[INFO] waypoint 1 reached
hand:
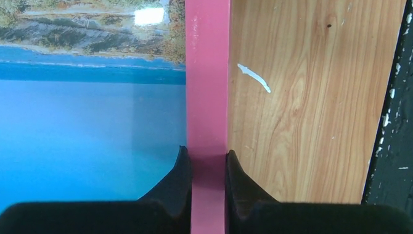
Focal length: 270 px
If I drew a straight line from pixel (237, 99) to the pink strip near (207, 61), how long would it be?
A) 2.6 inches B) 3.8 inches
B
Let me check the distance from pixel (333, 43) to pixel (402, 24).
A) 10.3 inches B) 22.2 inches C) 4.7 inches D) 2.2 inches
D
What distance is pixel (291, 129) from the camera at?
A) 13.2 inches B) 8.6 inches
B
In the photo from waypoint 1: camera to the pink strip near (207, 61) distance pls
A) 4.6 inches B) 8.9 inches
A
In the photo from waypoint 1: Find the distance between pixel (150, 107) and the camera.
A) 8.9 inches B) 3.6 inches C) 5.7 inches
C
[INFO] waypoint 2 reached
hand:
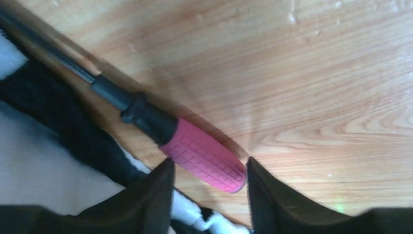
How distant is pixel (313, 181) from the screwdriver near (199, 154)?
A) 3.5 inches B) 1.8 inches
A
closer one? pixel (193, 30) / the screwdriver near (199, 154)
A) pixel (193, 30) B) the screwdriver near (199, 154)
A
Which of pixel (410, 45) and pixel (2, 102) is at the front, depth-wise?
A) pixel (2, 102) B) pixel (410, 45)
B
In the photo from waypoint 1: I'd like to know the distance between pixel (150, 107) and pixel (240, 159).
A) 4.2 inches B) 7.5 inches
A
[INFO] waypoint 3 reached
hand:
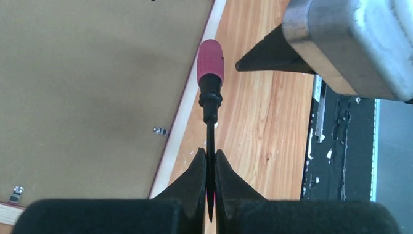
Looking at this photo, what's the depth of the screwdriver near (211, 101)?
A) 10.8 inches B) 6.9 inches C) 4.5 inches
B
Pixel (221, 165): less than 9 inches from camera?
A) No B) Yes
B
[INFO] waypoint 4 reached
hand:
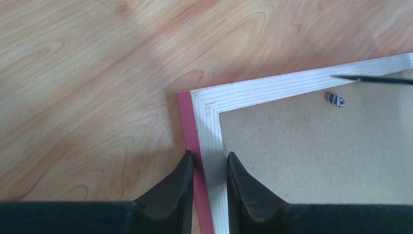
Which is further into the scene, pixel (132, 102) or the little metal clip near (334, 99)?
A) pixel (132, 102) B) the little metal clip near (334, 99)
B
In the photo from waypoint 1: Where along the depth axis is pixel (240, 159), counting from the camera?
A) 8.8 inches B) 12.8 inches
A
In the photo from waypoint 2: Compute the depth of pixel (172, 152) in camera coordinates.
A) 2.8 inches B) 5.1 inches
B
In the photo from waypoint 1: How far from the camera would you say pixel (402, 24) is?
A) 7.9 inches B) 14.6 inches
A
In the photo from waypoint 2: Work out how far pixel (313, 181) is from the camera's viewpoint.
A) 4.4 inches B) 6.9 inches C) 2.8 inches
B
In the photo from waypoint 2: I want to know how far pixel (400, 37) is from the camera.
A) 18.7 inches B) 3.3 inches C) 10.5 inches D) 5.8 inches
B
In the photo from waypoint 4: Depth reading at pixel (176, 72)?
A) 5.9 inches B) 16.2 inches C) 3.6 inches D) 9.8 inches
A
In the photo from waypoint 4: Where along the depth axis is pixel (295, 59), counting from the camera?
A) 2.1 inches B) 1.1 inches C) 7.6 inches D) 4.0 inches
C
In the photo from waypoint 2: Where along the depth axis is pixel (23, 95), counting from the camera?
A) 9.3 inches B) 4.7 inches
B
